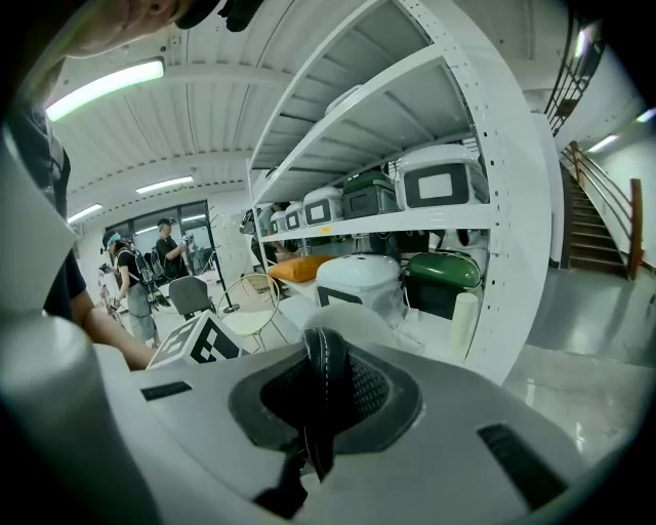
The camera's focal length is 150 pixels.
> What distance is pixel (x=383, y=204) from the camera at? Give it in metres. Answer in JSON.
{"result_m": 0.75}
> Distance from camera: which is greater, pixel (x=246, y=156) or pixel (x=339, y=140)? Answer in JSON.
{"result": "pixel (x=246, y=156)"}
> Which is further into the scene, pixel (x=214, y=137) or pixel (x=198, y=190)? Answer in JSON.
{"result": "pixel (x=198, y=190)"}
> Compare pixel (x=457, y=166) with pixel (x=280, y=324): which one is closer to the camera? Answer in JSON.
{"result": "pixel (x=457, y=166)"}
